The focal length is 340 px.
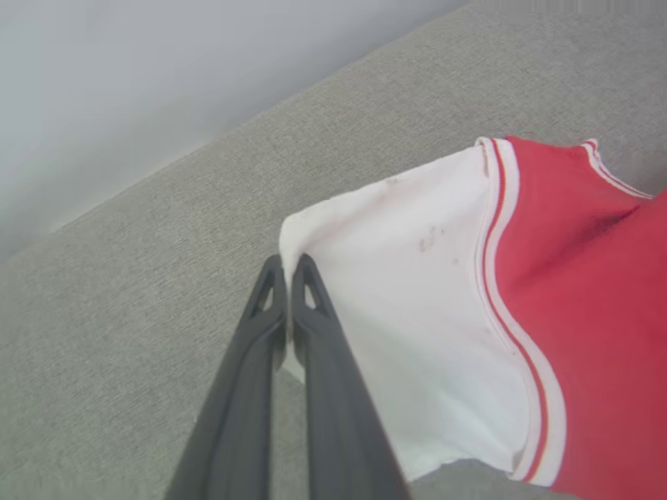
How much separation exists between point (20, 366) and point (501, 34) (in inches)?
17.86

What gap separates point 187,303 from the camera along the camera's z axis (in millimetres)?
219

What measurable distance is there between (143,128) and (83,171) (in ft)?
0.308

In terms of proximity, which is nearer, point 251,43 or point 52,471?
point 52,471

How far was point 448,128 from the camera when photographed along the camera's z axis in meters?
0.261

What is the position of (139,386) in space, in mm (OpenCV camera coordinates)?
(-120, 85, 202)

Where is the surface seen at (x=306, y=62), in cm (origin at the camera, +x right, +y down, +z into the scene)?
(-3.1, -22.1, 38.9)

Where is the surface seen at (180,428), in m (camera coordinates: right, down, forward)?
(-0.090, 0.105, 0.193)

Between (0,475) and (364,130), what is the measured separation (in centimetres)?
33.8

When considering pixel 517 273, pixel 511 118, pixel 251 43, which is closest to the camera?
pixel 517 273

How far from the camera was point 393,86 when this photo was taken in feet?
0.922

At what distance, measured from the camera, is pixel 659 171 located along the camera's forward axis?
0.242 meters

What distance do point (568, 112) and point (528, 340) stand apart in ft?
0.619

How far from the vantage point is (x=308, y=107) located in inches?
10.91

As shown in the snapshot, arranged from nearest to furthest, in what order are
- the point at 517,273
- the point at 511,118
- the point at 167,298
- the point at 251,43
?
the point at 517,273 < the point at 167,298 < the point at 511,118 < the point at 251,43

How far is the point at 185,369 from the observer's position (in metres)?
0.204

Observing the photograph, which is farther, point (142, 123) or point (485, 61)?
point (142, 123)

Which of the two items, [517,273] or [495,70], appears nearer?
[517,273]

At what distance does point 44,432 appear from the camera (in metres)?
0.194

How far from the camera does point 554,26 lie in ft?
0.990

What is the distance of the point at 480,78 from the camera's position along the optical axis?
280mm

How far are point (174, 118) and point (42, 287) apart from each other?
0.750 ft

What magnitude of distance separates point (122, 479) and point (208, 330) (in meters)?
0.096
